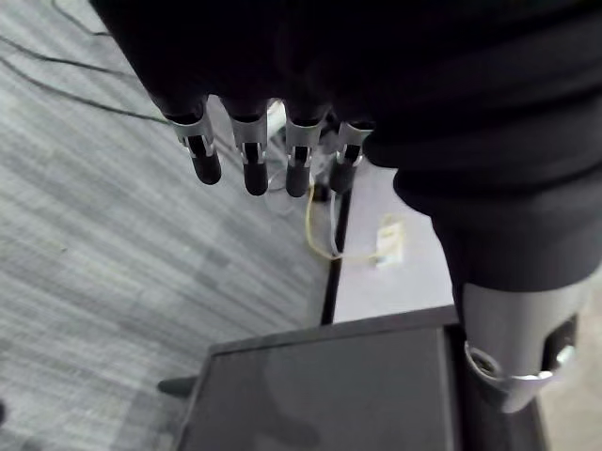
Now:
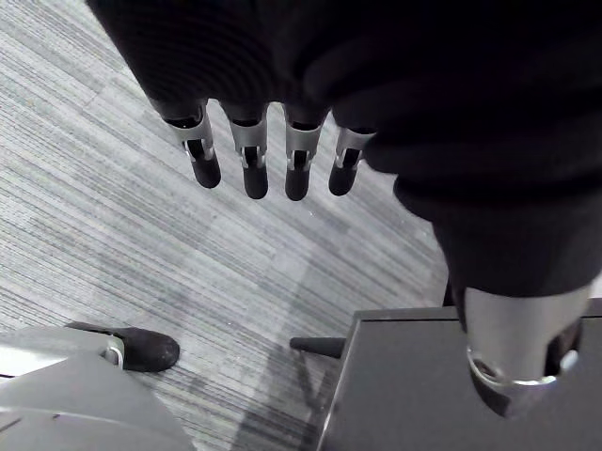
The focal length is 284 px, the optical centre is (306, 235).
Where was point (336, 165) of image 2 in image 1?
moved
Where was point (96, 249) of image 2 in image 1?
out of view
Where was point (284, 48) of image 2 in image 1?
on the gripper
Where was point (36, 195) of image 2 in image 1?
out of view
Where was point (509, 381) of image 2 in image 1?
on the gripper
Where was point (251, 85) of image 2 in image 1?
on the gripper
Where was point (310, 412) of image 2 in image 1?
out of view
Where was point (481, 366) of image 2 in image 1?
on the gripper
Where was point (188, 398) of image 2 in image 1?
out of view
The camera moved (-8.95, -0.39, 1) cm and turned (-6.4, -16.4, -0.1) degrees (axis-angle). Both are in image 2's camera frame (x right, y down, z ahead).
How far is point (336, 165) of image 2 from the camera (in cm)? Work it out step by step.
Match in image 1: it moved, so can't triangulate
Depth ≈ 14.8 cm
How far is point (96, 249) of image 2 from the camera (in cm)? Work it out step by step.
Match in image 1: out of view, so can't triangulate
Depth ≈ 50.6 cm
